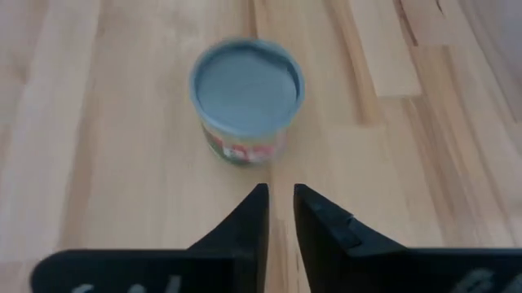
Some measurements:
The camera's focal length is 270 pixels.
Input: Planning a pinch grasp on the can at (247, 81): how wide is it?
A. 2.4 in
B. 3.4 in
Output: A
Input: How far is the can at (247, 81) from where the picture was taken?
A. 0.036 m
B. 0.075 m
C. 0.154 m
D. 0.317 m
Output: C
